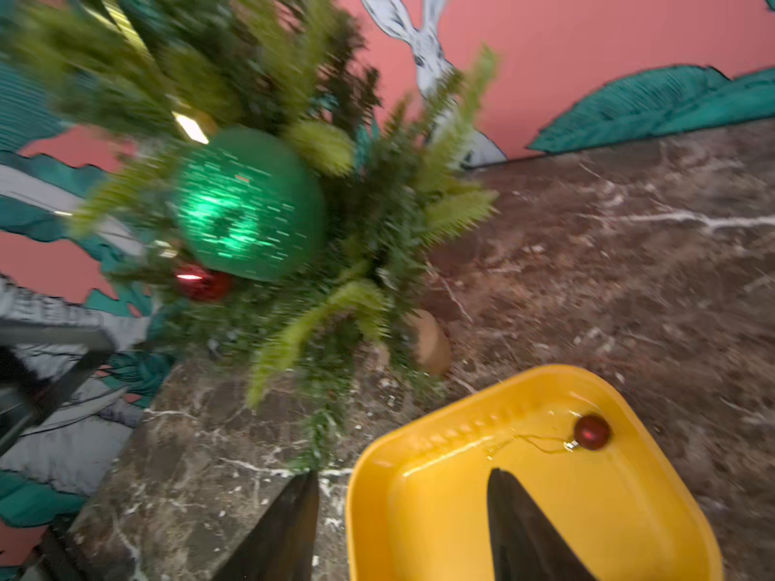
Let me know the depth of the tray near (613, 499). Answer in m. 0.265 m
What is the current distance between the fingertips and the small dark red ornament near (204, 285) (m)? 0.126 m
Lateral offset direction of the tray near (613, 499) relative to the TCP: left or right? right
wrist view, fingers at the tray near (613, 499), up or down? down
